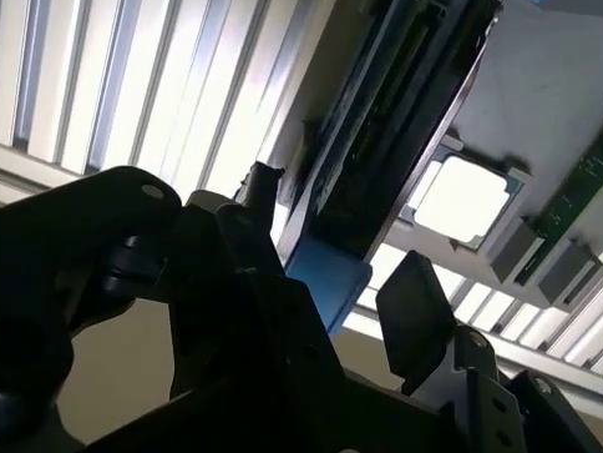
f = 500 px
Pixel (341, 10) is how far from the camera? Pixel (341, 10) is at a depth of 24.9 cm.
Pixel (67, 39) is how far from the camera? Pixel (67, 39) is at a depth of 26.5 cm.
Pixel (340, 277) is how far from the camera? Pixel (340, 277) is at a depth of 13.1 cm.
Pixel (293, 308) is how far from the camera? Pixel (293, 308) is at a depth of 9.1 cm.
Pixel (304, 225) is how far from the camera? Pixel (304, 225) is at a depth of 13.1 cm.
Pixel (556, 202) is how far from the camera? Pixel (556, 202) is at a depth of 27.5 cm.
